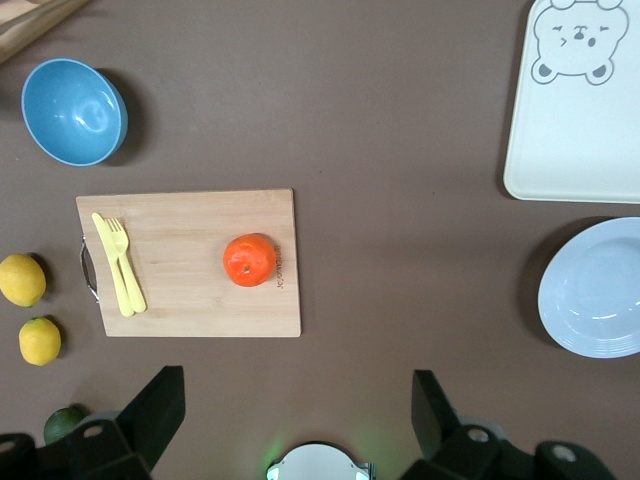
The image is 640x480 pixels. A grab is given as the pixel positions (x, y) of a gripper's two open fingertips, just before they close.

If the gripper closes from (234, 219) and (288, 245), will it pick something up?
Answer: No

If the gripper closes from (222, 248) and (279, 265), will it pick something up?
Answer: Yes

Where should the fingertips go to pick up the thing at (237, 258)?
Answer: [[224, 240], [276, 276]]

